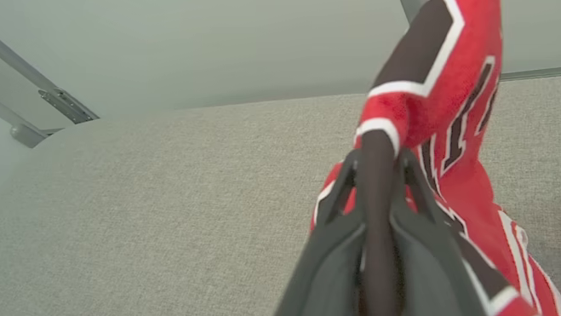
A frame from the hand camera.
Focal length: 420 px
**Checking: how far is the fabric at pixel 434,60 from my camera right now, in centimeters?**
9.7

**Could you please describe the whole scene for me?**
A dark gripper reaches in from the bottom of the view, with a red, black and white piece of cloth at its tip. Behind it is a broad pale grey surface, with a plain light panel beyond and some metal hardware at the upper left.

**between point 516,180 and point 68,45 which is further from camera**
point 68,45

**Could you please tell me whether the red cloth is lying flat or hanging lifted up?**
Lifted up and bunched

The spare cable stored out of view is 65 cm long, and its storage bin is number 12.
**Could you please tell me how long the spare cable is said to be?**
The spare cable is said to be 65 cm long.

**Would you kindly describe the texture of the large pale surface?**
It has a fine, speckled grey texture.

